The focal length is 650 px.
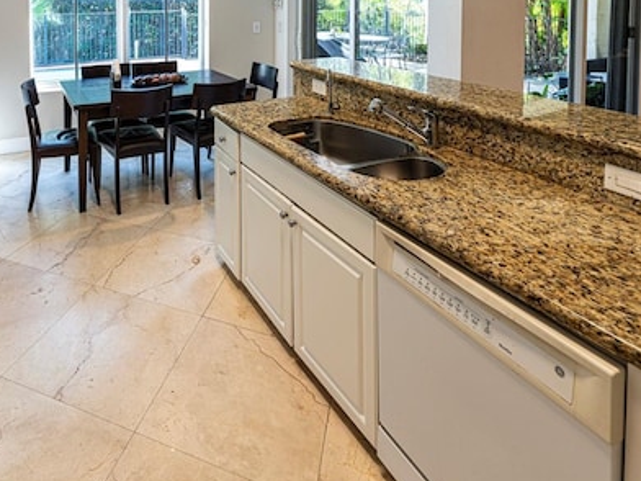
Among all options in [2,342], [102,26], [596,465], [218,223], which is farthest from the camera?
[102,26]

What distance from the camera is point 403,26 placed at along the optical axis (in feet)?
18.7

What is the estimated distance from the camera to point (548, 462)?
1.34 metres

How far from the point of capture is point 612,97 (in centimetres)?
651

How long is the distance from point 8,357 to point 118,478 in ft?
3.09

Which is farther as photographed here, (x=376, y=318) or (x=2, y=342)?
(x=2, y=342)

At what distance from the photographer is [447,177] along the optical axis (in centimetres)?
207

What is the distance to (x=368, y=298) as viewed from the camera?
76.8 inches

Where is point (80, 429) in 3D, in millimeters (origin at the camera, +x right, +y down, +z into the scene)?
(-829, 653, 2201)

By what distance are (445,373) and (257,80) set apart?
4405 mm

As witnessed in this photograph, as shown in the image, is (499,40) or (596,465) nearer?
(596,465)

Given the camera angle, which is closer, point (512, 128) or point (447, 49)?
point (512, 128)

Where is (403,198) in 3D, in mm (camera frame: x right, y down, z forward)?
(226, -118, 1824)

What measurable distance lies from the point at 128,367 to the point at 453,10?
3768 mm

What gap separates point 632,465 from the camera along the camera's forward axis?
46.6 inches

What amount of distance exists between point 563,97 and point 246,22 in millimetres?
3389

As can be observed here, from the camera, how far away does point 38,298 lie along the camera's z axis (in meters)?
3.12

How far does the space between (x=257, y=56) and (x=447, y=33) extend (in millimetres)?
2821

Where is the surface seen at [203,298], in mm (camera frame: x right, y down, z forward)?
(-584, 288, 3190)

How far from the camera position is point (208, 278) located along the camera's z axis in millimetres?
3408

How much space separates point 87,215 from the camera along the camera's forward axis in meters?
4.33

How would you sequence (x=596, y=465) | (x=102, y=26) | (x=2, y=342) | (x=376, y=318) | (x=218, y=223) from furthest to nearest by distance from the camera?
1. (x=102, y=26)
2. (x=218, y=223)
3. (x=2, y=342)
4. (x=376, y=318)
5. (x=596, y=465)

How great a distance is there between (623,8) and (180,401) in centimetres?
585
